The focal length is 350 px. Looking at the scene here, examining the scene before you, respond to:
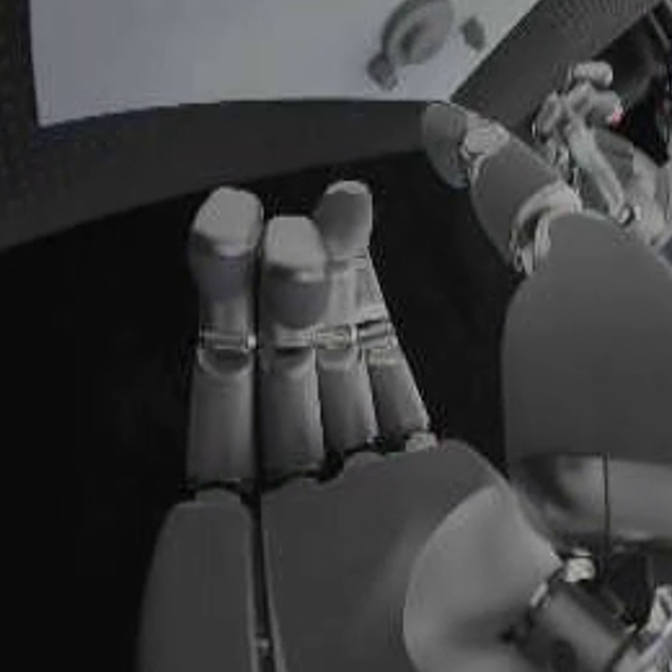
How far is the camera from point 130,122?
178 mm

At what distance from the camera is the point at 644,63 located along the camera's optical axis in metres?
0.754

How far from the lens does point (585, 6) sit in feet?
0.901

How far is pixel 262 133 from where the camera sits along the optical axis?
259 millimetres

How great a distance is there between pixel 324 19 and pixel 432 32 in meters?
0.086

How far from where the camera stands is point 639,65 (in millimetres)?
775

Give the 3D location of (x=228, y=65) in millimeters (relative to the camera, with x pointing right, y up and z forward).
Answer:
(-70, 121, 179)

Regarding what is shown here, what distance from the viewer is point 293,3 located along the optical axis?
15.9 cm

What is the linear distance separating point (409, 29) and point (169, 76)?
16.2 cm

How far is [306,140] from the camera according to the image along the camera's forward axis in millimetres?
304

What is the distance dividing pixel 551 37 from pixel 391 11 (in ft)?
1.019

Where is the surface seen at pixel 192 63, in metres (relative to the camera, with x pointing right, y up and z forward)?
(-0.087, 0.112, 0.164)

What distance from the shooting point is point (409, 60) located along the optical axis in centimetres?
22.2

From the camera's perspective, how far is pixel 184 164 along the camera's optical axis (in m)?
0.242

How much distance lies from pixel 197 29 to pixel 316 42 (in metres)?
0.082

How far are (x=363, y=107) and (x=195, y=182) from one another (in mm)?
161

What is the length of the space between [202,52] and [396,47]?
0.139m

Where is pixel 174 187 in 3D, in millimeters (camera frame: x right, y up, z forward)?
(-134, 87, 262)
